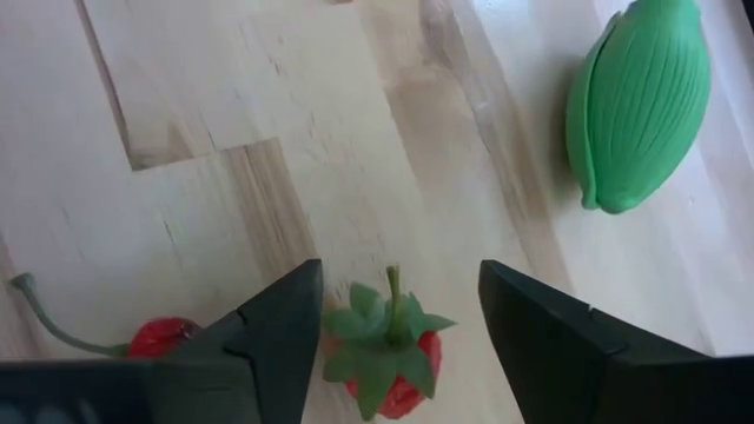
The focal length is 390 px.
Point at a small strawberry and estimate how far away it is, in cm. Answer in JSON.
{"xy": [385, 359], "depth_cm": 11.0}
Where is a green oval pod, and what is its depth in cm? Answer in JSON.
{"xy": [640, 90], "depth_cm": 15.0}
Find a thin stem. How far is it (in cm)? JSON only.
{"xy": [87, 346], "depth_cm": 10.3}
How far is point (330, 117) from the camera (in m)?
0.140
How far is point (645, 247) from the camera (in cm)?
19.1
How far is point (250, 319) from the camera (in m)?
0.071
